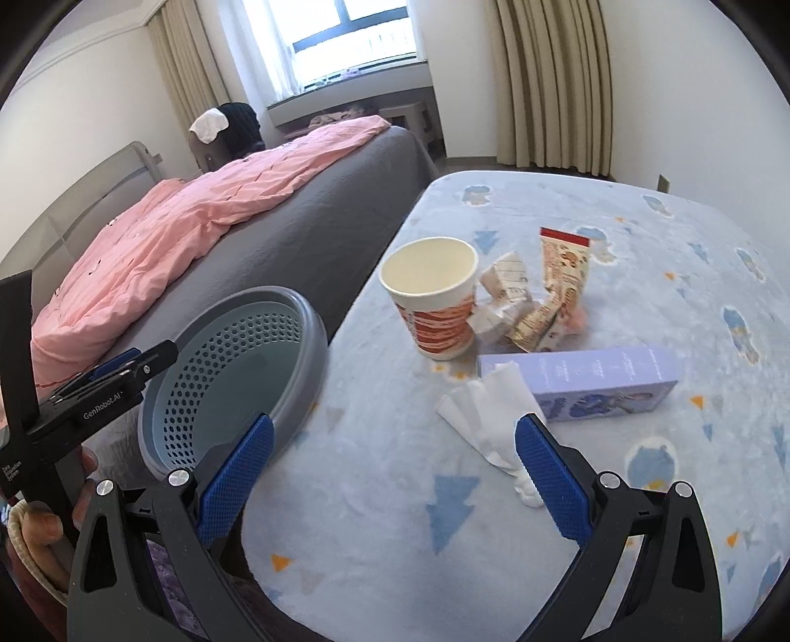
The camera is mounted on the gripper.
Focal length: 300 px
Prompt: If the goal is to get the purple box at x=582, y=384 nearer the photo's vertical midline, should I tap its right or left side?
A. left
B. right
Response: B

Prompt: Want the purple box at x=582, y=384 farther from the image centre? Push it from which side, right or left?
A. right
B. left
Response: B

